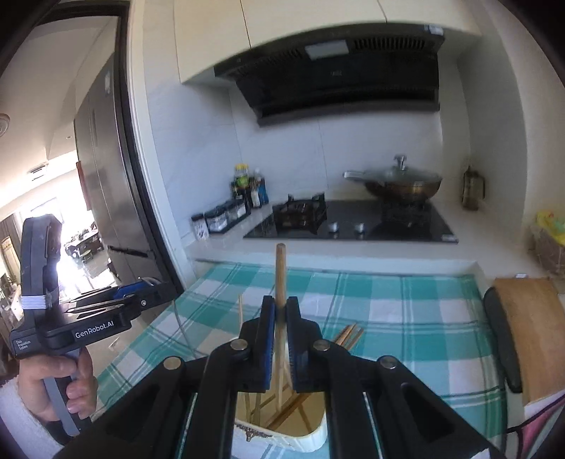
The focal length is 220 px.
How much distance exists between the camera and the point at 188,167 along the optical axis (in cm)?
83.5

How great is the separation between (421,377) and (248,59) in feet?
3.386

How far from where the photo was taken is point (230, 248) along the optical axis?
0.753 meters

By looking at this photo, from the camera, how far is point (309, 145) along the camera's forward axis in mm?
1006

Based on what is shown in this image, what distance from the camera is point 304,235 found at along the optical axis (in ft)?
2.396

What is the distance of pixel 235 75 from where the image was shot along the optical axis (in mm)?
691

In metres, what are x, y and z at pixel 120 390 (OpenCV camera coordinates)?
(-0.358, 0.330, 0.304)

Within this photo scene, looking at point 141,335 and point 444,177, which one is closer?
point 141,335

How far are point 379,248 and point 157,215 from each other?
2.524 ft

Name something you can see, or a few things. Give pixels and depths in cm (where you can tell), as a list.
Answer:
- wooden board [530,328]
- holder [311,441]
- single wooden chopstick [280,272]: 13.7 cm

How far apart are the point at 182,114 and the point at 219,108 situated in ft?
0.926

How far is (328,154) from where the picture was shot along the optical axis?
991mm

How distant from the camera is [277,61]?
62.6cm

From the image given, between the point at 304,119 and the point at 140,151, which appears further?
the point at 304,119

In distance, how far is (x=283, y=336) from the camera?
4.56 inches

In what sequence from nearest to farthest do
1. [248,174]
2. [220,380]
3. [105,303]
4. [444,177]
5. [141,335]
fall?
[220,380] → [105,303] → [141,335] → [444,177] → [248,174]

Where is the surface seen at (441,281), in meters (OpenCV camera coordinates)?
(0.421, 0.097, 0.443)

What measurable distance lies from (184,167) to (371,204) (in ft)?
2.703
